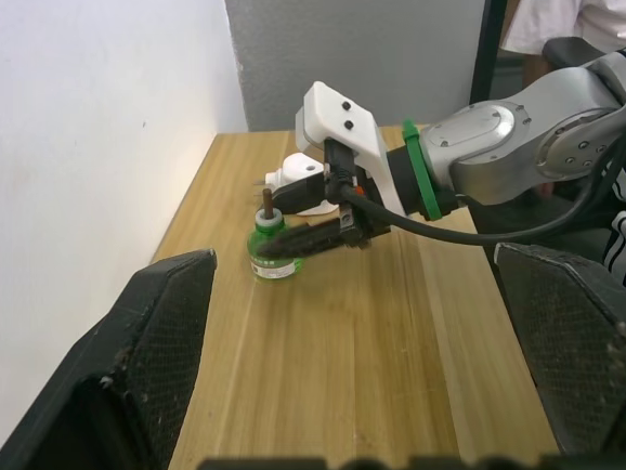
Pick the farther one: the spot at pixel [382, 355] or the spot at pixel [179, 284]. spot at pixel [382, 355]
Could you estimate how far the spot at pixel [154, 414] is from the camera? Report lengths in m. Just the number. 0.069
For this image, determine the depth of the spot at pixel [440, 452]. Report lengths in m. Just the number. 0.255
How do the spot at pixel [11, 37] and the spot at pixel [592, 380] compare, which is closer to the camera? spot at pixel [592, 380]
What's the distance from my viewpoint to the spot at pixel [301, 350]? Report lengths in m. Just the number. 0.319
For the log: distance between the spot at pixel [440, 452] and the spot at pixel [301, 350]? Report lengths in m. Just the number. 0.117
